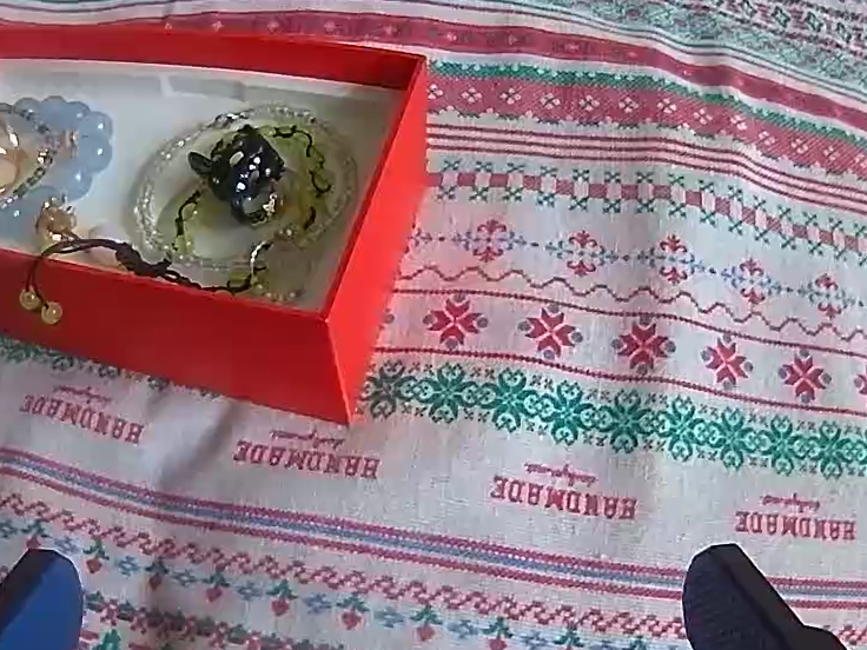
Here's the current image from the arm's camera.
What gripper opening do I need for the black charm? Tell me briefly.
Probably around 2.3 centimeters.
Which is farther out, the black charm or the patterned bedspread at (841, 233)? Tell me briefly.
The patterned bedspread, by depth.
